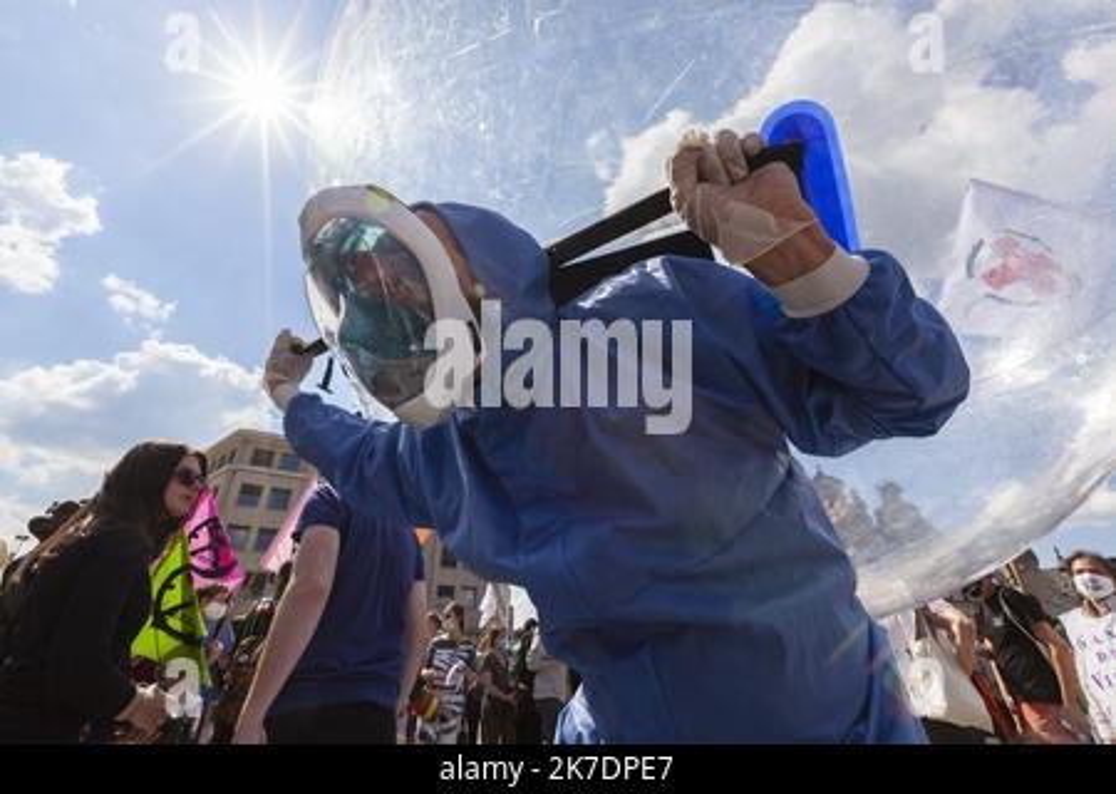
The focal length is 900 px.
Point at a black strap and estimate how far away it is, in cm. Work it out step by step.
Position in the image: (631, 222)
Edge pixels: (551, 279), (804, 152)
Span in pixels = √((804 − 551)² + (279 − 152)²) = 283 px
Actual span ≈ 35.5 cm
Depth = focal length × actual span ÷ span in pixels = 900 × 35.5 ÷ 283 = 112.9 cm
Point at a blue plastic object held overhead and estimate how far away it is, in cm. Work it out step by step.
Position in the image: (819, 165)
Edge pixels: (792, 102), (856, 249)
Span in pixels = √((856 − 792)² + (249 − 102)²) = 160 px
Actual span ≈ 17.4 cm
Depth = focal length × actual span ÷ span in pixels = 900 × 17.4 ÷ 160 = 97.9 cm
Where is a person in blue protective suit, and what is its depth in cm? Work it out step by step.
Position in the image: (638, 507)
Edge pixels: (306, 209), (921, 730)
Span in pixels = √((921 − 306)² + (730 − 209)²) = 806 px
Actual span ≈ 87.0 cm
Depth = focal length × actual span ÷ span in pixels = 900 × 87.0 ÷ 806 = 97.1 cm
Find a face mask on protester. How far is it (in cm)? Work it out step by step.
Position in the image: (388, 301)
Edge pixels: (333, 189), (445, 418)
Span in pixels = √((445 − 333)² + (418 − 189)²) = 255 px
Actual span ≈ 30.9 cm
Depth = focal length × actual span ÷ span in pixels = 900 × 30.9 ÷ 255 = 109.1 cm
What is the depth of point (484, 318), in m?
1.059
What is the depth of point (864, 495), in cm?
110.6
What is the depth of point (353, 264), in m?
1.116
